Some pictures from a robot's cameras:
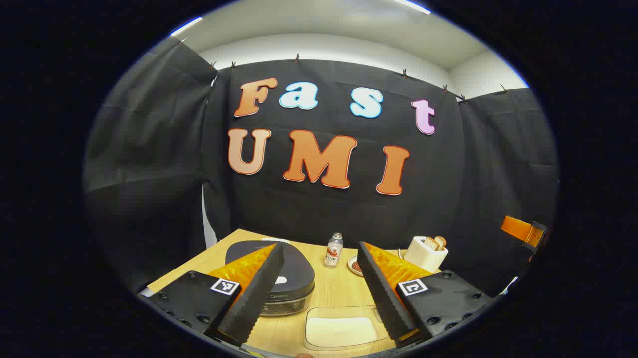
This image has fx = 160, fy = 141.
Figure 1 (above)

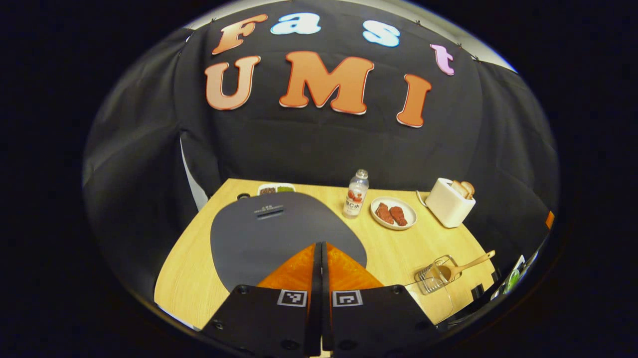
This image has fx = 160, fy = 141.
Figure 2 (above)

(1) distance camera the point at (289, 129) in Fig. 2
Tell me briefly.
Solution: 62.1 centimeters or so.
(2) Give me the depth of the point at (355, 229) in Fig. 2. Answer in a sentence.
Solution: It's about 49.3 centimeters away.
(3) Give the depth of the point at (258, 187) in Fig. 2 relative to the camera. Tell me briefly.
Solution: 66.1 centimeters or so.
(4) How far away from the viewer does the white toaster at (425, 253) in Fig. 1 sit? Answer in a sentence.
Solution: I'd estimate 46.1 centimeters.
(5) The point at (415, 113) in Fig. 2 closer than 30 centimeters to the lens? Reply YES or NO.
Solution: NO
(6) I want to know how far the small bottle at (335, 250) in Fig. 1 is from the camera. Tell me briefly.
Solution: Approximately 56.6 centimeters.
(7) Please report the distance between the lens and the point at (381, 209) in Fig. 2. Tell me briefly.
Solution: About 56.0 centimeters.
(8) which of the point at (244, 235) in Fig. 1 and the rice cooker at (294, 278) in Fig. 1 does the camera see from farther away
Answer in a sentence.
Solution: The point at (244, 235) in Fig. 1 is further away.
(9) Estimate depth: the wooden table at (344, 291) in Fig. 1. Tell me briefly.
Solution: Close to 43.9 centimeters.
